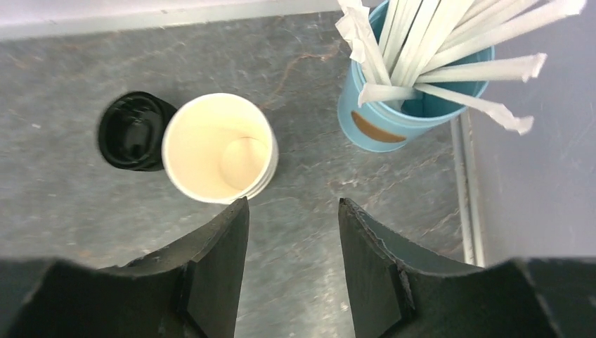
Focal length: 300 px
After a horizontal flip of the picture, would the blue cup @ (379, 128) sit further to the right or left than the white stick @ (518, 124)?

right

If you crop this photo a little at a time from the top edge, which of the long white straw @ (507, 70) or the white stick @ (518, 124) gets cut off first?

the long white straw

Starting at the blue cup @ (379, 128) in the picture, which horizontal direction leads toward the white stick @ (518, 124), left or right?

right

